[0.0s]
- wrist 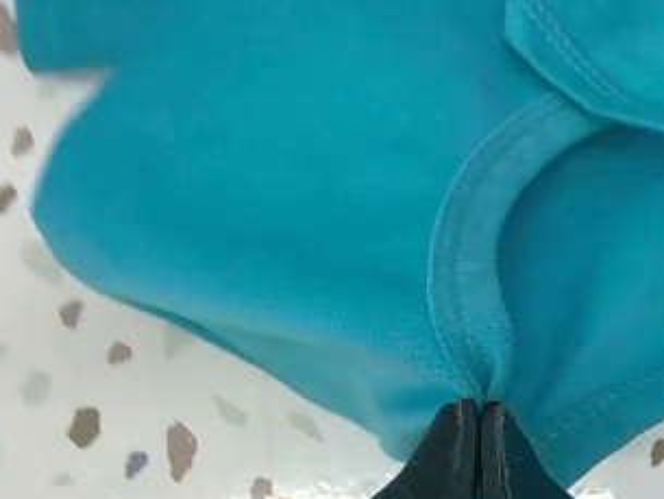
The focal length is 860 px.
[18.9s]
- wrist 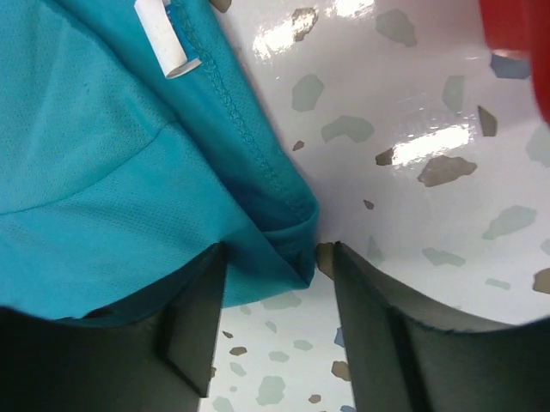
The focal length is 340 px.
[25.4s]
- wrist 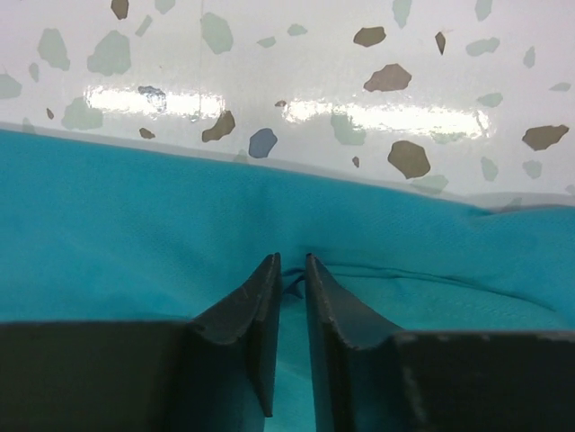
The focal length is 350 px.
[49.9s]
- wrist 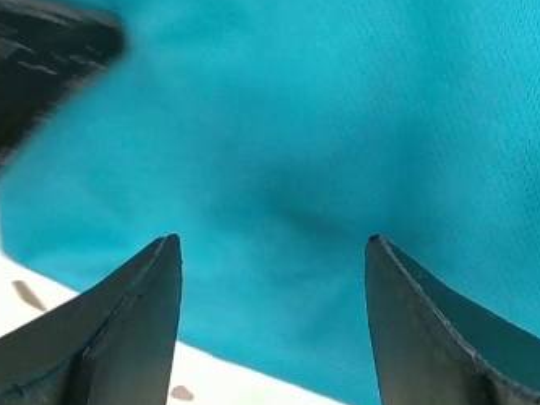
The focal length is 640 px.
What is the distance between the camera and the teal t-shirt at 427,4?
14.9 cm.

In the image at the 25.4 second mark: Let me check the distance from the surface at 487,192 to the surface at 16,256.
25.1 cm.

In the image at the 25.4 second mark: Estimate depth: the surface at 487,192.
16.9 cm.

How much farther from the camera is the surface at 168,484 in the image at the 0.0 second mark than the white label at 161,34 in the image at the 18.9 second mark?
20.1 cm.

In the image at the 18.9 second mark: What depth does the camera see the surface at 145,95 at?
12.5 cm.

